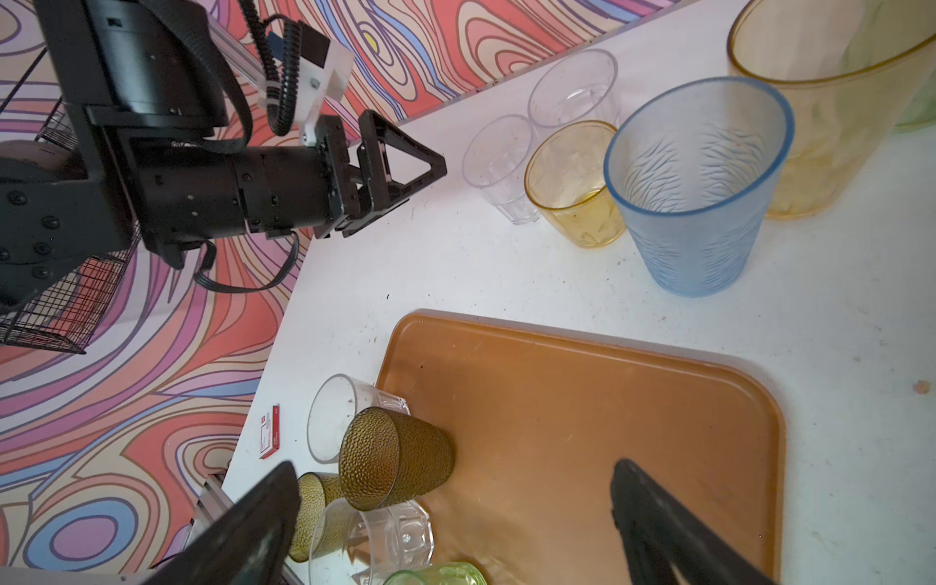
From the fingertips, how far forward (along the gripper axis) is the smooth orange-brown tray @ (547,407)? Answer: 16.4 cm
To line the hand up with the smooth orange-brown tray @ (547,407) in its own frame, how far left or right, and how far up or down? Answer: right: 9.4 cm, down: 14.1 cm
